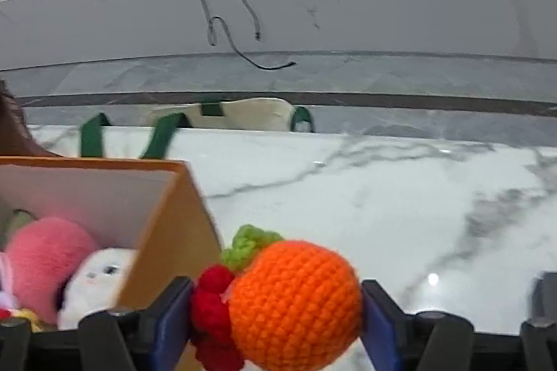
**Tell me if the orange knitted fruit at (294, 302) is wider than 3.4 inches.**
no

**what is distance of the orange knitted fruit at (294, 302) to the camera
Use inches. Reply in plain English.**
It's 5 inches away.

